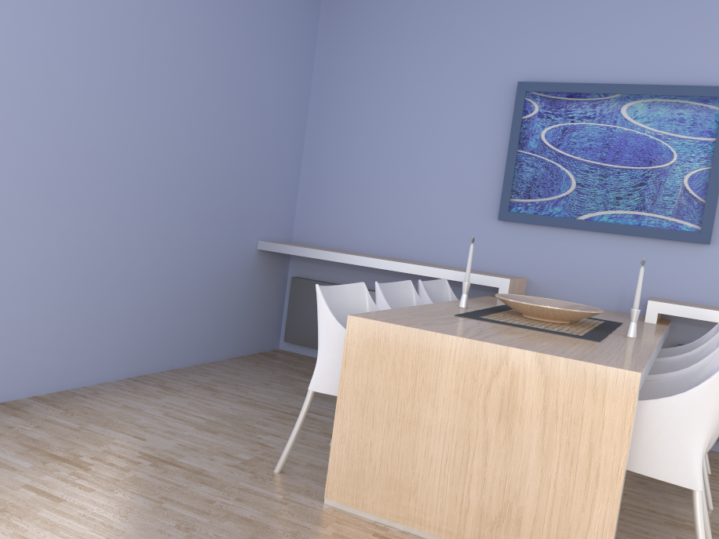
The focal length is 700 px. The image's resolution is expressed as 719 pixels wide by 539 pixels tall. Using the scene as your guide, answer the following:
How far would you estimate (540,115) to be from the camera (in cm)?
448

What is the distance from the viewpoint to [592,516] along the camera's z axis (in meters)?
2.18

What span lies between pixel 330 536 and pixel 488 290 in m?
2.67

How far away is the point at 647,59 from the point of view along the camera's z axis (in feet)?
14.0

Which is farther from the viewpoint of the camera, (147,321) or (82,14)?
(147,321)

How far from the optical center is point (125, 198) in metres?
3.77

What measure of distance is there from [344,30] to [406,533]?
3.85 metres

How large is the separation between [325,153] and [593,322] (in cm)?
254

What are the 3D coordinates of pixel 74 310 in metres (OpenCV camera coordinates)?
(-1.47, 0.21, 3.56)

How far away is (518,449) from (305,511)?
799 millimetres

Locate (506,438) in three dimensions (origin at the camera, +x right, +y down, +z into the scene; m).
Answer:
(0.48, 0.56, 2.29)

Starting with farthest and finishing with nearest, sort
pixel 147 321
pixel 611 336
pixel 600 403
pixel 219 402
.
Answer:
pixel 147 321
pixel 219 402
pixel 611 336
pixel 600 403

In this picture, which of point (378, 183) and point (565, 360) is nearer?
point (565, 360)

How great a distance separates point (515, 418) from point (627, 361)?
0.42 metres

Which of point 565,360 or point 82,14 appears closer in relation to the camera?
point 565,360

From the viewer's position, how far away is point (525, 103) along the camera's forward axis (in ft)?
14.9

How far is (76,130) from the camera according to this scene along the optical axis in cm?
342

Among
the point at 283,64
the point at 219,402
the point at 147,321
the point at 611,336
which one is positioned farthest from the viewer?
the point at 283,64

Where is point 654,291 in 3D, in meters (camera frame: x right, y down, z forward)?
(1.79, 0.13, 4.26)

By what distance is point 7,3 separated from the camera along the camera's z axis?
9.83 ft

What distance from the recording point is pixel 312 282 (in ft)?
17.1

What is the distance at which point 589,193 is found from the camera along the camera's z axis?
4.36 metres

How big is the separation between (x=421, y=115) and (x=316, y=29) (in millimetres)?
1101
